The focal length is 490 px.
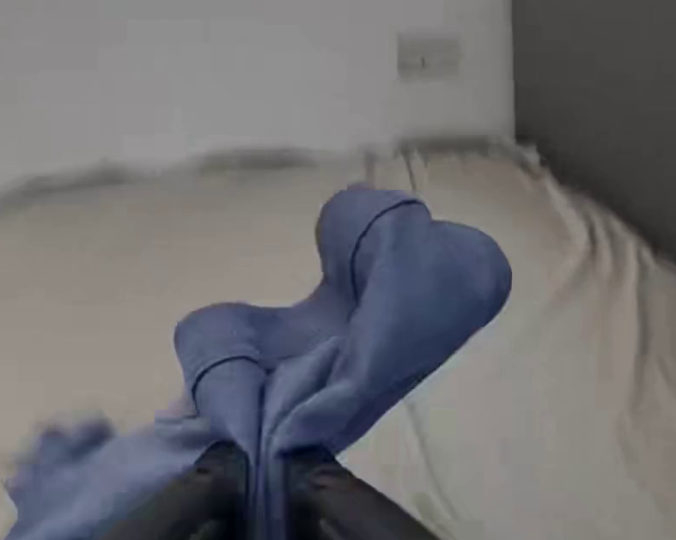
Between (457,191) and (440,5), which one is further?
(440,5)

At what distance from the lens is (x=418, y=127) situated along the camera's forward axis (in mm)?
1359

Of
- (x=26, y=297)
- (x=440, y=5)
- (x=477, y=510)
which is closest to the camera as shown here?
(x=477, y=510)

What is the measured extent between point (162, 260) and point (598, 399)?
74.6 cm

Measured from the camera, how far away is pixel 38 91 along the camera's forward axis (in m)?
1.17

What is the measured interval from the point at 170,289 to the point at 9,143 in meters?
0.94

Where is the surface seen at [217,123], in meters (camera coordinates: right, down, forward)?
(-0.329, -0.410, 1.292)

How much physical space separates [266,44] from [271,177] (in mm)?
364

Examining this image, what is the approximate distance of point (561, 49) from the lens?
0.89 m

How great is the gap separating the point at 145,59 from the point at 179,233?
0.57 metres

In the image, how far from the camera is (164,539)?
7.0 cm

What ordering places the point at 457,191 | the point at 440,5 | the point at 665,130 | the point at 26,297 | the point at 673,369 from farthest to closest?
the point at 440,5
the point at 457,191
the point at 26,297
the point at 665,130
the point at 673,369

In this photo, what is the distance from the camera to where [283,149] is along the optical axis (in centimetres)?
135.2

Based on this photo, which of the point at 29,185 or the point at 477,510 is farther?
the point at 29,185

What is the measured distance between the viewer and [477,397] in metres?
0.53

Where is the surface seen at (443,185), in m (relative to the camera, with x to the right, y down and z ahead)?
(0.249, -0.193, 1.119)

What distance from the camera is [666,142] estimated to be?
645 millimetres

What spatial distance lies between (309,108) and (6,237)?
887 millimetres

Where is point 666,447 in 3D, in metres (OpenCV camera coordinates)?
(0.350, 0.186, 0.424)

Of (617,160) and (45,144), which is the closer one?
(617,160)

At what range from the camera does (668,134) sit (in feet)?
2.08

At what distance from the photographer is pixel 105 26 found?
1117 millimetres

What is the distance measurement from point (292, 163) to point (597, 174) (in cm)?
82.2
